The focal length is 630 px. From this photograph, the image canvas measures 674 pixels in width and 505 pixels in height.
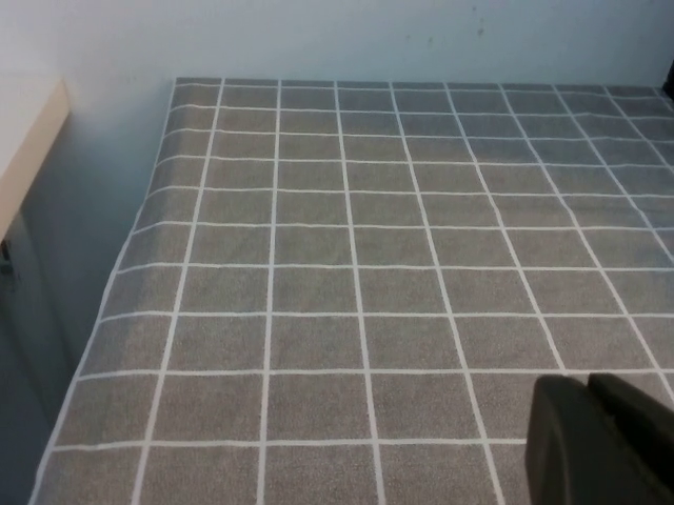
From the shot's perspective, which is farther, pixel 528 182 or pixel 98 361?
pixel 528 182

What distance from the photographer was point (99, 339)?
12.74 inches

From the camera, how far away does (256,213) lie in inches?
16.19

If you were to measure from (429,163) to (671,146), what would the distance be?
20.1cm

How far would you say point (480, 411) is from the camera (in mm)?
299

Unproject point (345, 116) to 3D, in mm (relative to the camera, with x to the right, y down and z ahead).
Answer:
(11, -119, 520)

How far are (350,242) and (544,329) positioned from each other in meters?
0.12

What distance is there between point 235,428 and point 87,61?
0.39m

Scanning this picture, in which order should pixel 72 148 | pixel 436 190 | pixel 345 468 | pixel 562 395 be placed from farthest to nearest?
pixel 72 148
pixel 436 190
pixel 345 468
pixel 562 395

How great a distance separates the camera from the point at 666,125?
1.758 feet

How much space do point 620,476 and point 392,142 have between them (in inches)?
16.92

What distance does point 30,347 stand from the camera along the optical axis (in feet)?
2.21

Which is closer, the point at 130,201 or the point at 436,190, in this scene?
the point at 436,190

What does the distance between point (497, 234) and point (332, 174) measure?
4.85 inches

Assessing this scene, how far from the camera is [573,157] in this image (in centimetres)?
48.7

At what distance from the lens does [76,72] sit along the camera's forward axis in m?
0.55

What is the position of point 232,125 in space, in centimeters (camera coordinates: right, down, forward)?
(-7.9, -10.6, 49.7)

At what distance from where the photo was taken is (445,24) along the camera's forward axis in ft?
1.78

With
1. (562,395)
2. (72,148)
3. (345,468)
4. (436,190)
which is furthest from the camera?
(72,148)

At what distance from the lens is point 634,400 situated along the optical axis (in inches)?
3.90

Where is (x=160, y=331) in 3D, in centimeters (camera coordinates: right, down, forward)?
(-8.8, 3.6, 32.6)

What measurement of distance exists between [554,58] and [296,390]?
16.63 inches

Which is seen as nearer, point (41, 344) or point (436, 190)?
point (436, 190)
